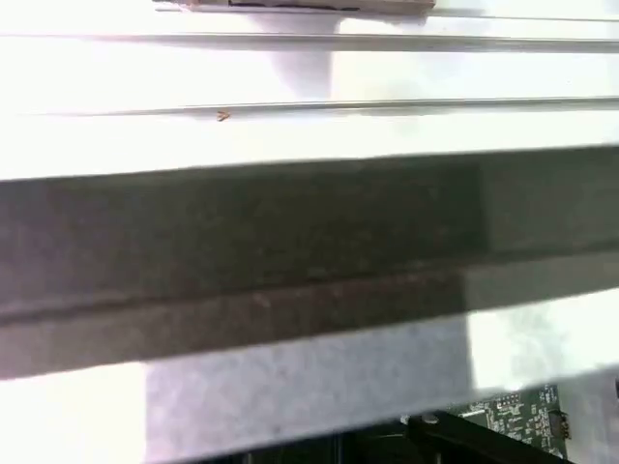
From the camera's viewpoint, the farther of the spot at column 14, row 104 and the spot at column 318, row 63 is the spot at column 318, row 63.
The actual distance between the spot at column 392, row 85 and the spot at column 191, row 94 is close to 4.3 inches.
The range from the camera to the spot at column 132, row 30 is 7.6 inches.
